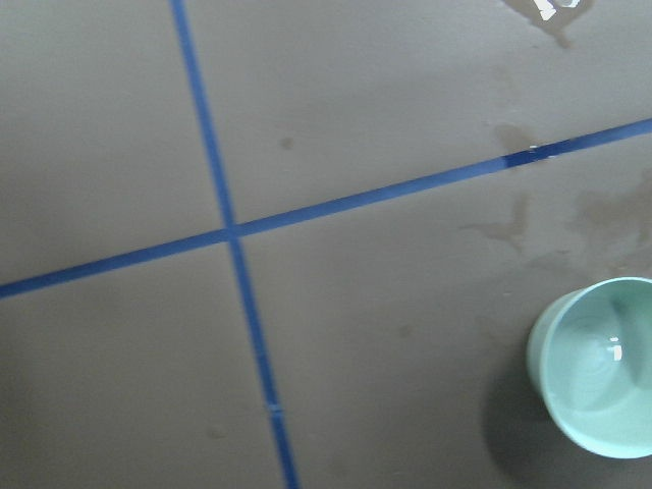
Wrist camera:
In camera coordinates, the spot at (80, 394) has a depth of 34.3 centimetres.
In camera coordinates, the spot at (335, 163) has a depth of 35.6 centimetres.
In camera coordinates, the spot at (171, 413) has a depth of 34.5 centimetres.
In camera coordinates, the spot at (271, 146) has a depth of 35.4 centimetres.
